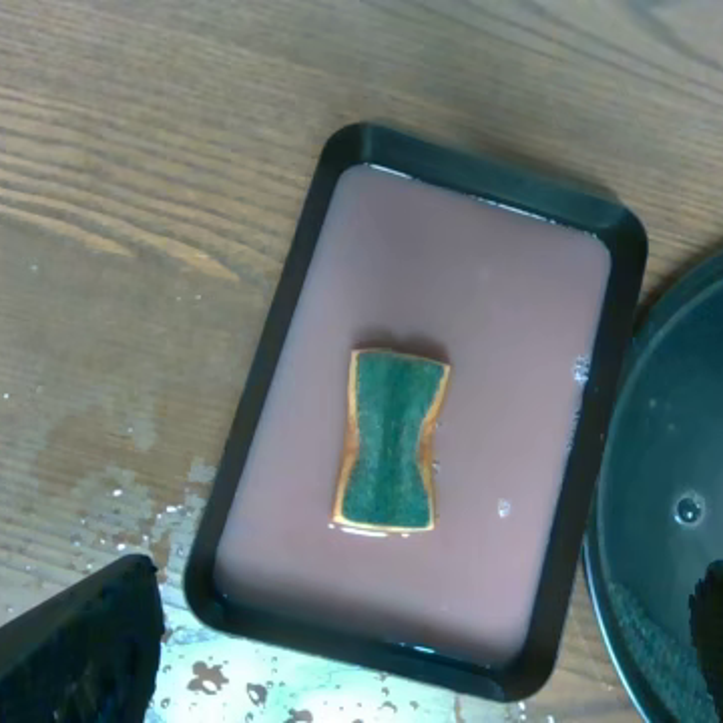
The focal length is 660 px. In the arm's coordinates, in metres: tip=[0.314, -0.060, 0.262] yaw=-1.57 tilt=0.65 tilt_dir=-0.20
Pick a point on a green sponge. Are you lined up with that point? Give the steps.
Green sponge: at (390, 442)
Going straight down, the gripper lands at: (352, 509)
Gap right in the picture ~ 0.018 m
Gap up in the picture ~ 0.035 m
Picture right, in the arm's axes = (cos(yaw), sin(yaw)) = (cos(-1.57), sin(-1.57)) = (0.001, -1.000)
Picture up, in the arm's axes = (-sin(yaw), cos(yaw)) = (1.000, 0.001)
Move = gap right * picture right + gap up * picture up = 0.018 * (0.001, -1.000) + 0.035 * (1.000, 0.001) = (0.035, -0.018) m
Goal = tip + move = (0.314, -0.060) + (0.035, -0.018) = (0.349, -0.078) m
Length of the move = sqrt(0.035**2 + (-0.018)**2) = 0.039 m
Lined up (within 0.02 m)? 0.039 >= 0.02, so no
